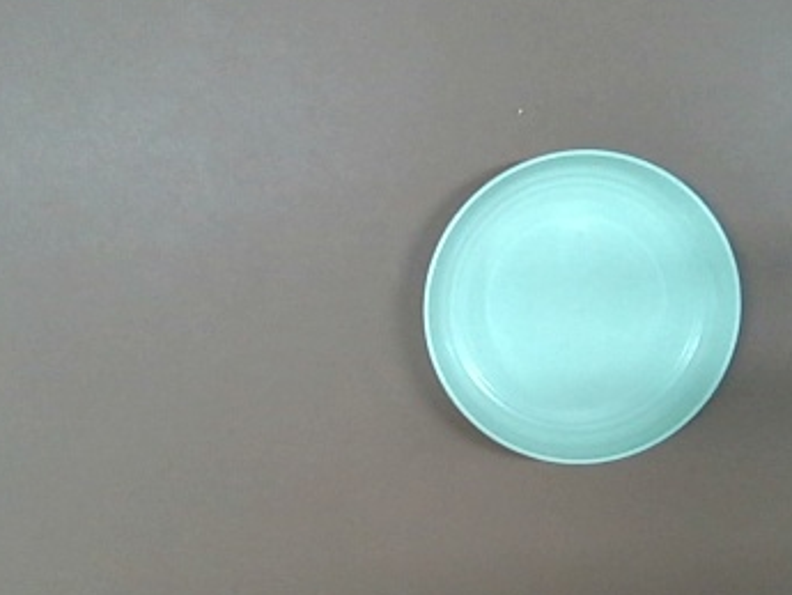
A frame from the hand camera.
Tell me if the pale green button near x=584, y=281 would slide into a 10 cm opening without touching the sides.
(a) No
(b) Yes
a
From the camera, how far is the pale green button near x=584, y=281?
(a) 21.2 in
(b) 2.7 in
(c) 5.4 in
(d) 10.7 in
a
